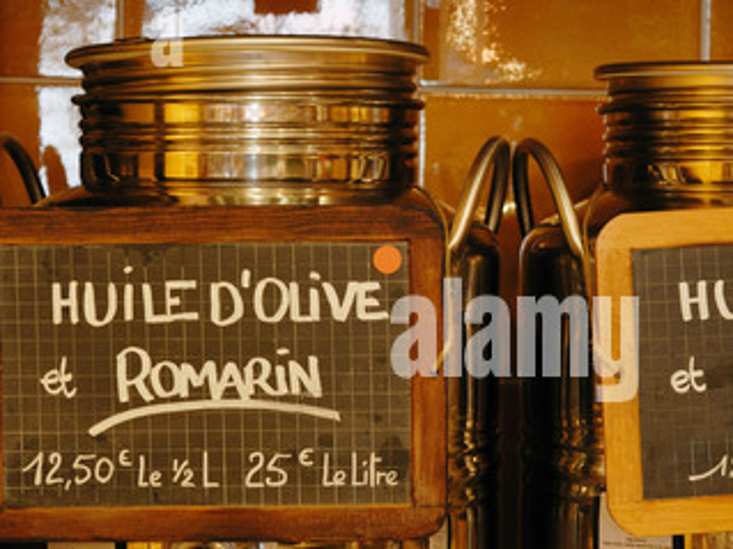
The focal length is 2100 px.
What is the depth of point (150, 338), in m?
1.21
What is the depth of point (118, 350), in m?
1.21
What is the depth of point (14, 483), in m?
1.22
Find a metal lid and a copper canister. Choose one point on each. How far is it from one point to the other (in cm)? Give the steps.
Metal lid: at (244, 63), depth ≈ 120.4 cm
Copper canister: at (566, 416), depth ≈ 130.0 cm
Gap across the image ≈ 27.7 cm
Depth gap = 130.0 - 120.4 = 9.6 cm
Straight-line distance = sqrt(gap across the image^2 + depth gap^2) = sqrt(27.7^2 + 9.6^2) = 29.3 cm
